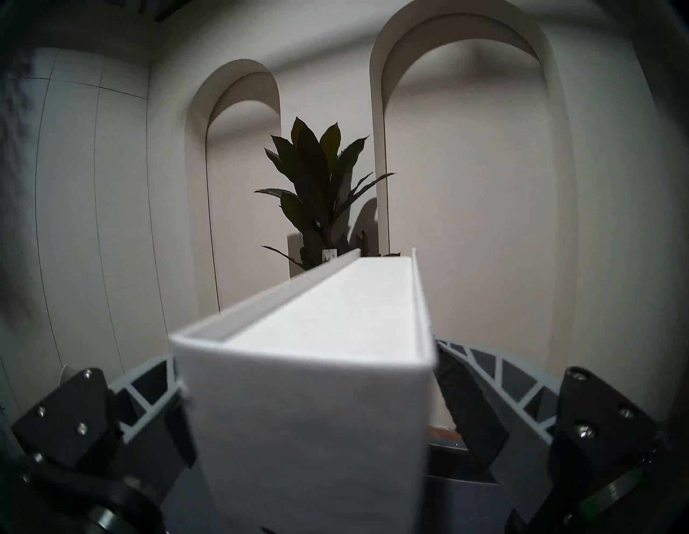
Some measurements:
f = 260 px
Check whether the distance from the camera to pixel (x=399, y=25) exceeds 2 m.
No.
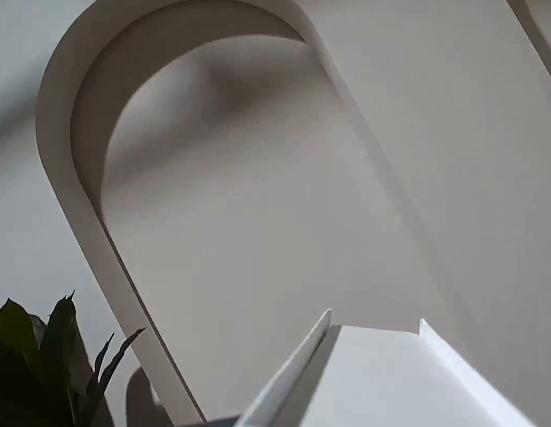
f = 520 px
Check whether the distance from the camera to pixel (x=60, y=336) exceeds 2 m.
No.
